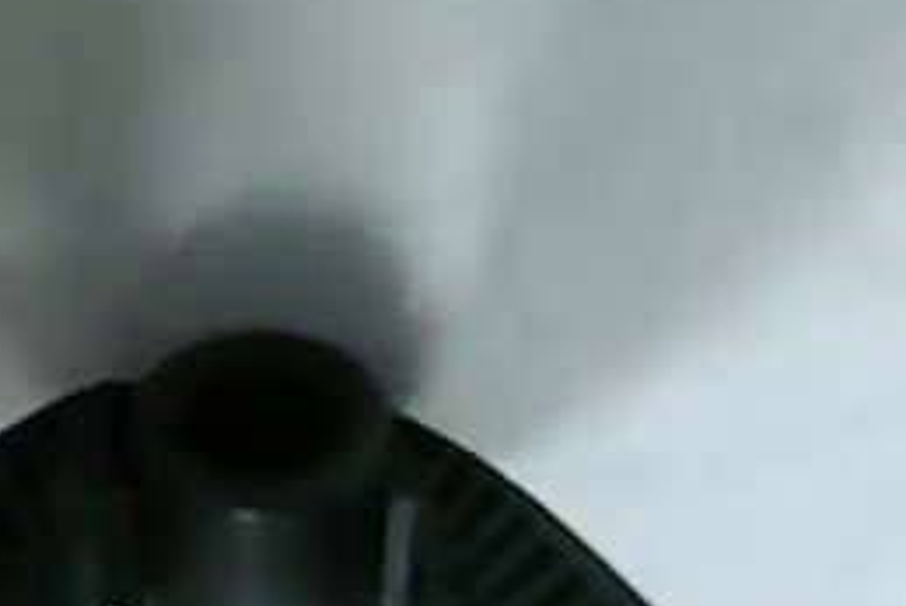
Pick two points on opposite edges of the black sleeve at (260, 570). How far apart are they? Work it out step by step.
True size ~ 1.8 cm
Edge pixels: (148, 570), (383, 570)
Apparent size = 383 - 148 = 235 px
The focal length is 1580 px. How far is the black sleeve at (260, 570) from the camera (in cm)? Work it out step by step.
Depth = focal length * true size / apparent size = 1580 * 1.8 / 235 = 12.1 cm
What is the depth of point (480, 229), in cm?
12.3
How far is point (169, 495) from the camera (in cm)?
11.7
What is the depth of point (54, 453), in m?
0.123
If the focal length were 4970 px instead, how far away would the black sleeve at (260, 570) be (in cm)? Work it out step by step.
Depth = focal length * true size / apparent size = 4970 * 1.8 / 235 = 38.1 cm
